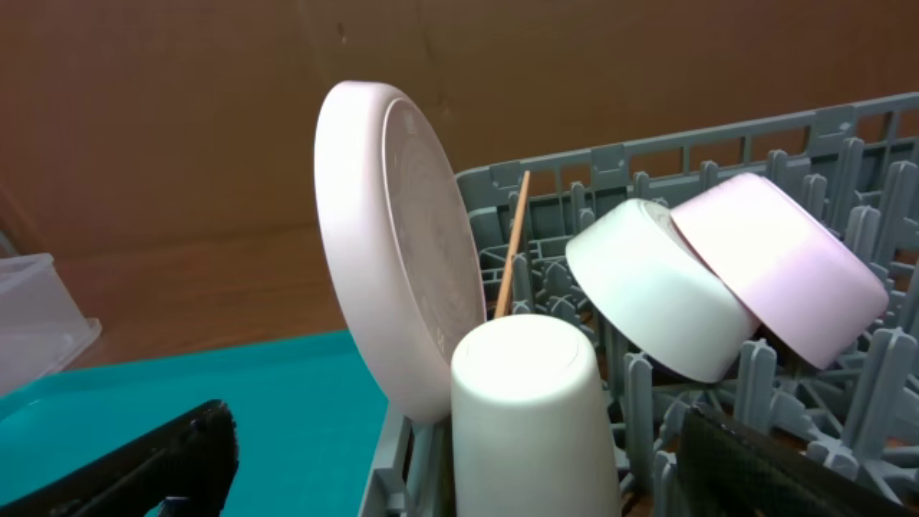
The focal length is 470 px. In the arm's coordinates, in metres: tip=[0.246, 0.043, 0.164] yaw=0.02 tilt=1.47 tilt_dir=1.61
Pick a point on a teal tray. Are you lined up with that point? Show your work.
Teal tray: at (295, 385)
Going straight down, the gripper lands: below the picture
Offset right in the picture ≈ -0.175 m
Offset up in the picture ≈ 0.213 m
Picture right, in the arm's axes = (cos(yaw), sin(yaw)) = (cos(0.02), sin(0.02)) = (1.000, 0.020)
Picture up, in the arm's axes = (-sin(yaw), cos(yaw)) = (-0.020, 1.000)
Move = offset right × picture right + offset up × picture up = -0.175 × (1.000, 0.020) + 0.213 × (-0.020, 1.000) = (-0.179, 0.209) m
Goal = tip + move = (0.246, 0.043) + (-0.179, 0.209) = (0.067, 0.252) m
Length of the move = √((-0.179)² + 0.209²) = 0.275 m
Lined up (within 0.02 m)? 0.275 ≥ 0.02, so no
